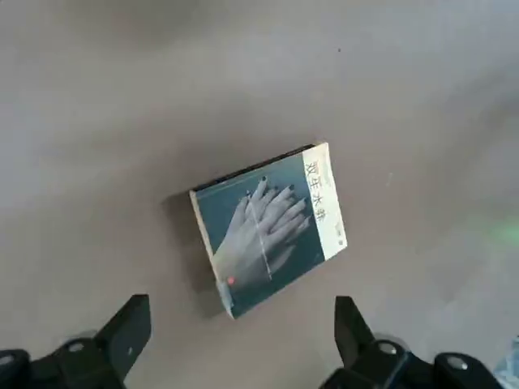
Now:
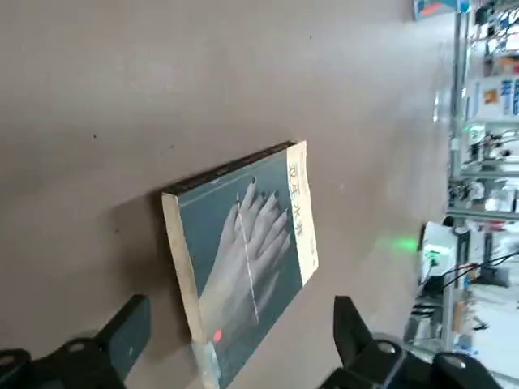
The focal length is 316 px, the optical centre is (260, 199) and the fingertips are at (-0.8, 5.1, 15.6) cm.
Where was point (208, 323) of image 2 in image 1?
[222, 271]
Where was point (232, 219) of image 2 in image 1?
[243, 206]
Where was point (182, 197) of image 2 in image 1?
[199, 192]
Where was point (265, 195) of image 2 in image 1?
[278, 188]
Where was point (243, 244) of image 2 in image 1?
[254, 223]
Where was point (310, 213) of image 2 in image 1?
[335, 201]
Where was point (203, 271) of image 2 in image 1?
[216, 239]
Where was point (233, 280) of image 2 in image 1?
[244, 247]
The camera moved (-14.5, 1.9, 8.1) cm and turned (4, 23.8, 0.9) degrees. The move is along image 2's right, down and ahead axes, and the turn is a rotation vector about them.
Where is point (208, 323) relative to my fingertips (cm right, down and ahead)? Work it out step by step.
In image 1: (222, 271)
Lens distortion: small
With the camera's turn undone = (222, 271) rotated by (-4, -23.8, -0.9) degrees = (72, 310)
Parallax in x = 72 - 208 = -136 px
Pixels from centre = 72 - 260 = -188 px
Depth = (focal length * move right - pixels from centre * move ahead) / parallax = (316 * (-14.5) - (-188) * 8.1) / (-136) = (-4582 - (-1522.8)) / (-136) = -3059.2 / (-136) = 22.5 cm
Right of the camera ≈ -3.7 cm
Down from the camera ≈ 9.0 cm
From the fingertips = (right, down, depth) - fingertips = (-3.7, 9.0, 22.5) - (-0.8, 5.1, 15.6) = (-2.9, 3.9, 6.9) cm
Between the fingers? no
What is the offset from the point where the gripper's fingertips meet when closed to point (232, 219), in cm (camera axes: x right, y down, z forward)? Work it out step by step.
In image 1: (243, 206)
Lens distortion: small
With the camera's turn undone = (243, 206) rotated by (-4, -23.8, -0.9) degrees = (100, 232)
Parallax in x = 100 - 232 = -132 px
Pixels from centre = 100 - 260 = -160 px
Depth = (focal length * move right - pixels from centre * move ahead) / parallax = (316 * (-14.5) - (-160) * 8.1) / (-132) = (-4582 - (-1296)) / (-132) = -3286 / (-132) = 24.9 cm
Right of the camera = (x - centre x) * depth / focal length = (232 - 260) * 24.9 / 316 = -2.2 cm
Down from the camera = (y - centre y) * depth / focal length = (219 - 199) * 24.9 / 316 = 1.6 cm
From the fingertips = (right, down, depth) - fingertips = (-2.2, 1.6, 24.9) - (-0.8, 5.1, 15.6) = (-1.4, -3.5, 9.3) cm
Between the fingers? no
